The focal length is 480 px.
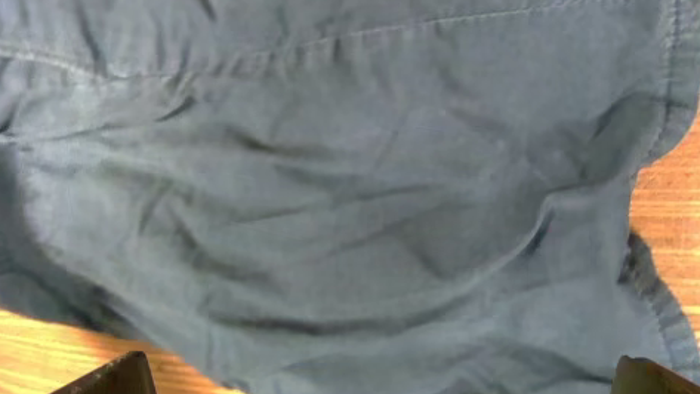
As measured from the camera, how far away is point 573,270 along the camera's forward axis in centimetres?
20.0

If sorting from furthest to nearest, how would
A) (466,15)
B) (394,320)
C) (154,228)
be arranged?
(154,228) → (394,320) → (466,15)

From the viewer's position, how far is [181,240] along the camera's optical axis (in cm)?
31.7

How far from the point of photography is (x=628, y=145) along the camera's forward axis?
0.580ft

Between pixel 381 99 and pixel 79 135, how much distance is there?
0.22m

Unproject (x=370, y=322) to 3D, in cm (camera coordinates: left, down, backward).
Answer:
(-1.2, 6.9, -26.4)

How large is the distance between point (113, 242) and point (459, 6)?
0.28 meters

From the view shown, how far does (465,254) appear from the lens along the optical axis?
0.734ft

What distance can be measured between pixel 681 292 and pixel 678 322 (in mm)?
14

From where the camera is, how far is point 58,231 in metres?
0.38

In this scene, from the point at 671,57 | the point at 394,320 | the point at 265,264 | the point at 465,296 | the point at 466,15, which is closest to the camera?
the point at 671,57

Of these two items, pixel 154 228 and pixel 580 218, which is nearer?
pixel 580 218

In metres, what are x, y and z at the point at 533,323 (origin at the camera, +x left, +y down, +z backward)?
(-0.086, 0.059, -0.216)

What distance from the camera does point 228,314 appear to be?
1.026 ft

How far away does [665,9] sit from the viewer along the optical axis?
0.16m

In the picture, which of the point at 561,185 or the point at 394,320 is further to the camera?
the point at 394,320

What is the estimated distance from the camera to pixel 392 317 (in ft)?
0.84

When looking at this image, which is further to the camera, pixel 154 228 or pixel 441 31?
pixel 154 228

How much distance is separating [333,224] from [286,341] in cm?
8.9

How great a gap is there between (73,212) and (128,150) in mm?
87

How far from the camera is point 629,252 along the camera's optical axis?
19.0cm

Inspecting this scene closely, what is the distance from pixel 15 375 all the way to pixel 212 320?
0.33 metres

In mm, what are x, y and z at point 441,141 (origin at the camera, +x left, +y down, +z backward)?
(-42, -25, -214)
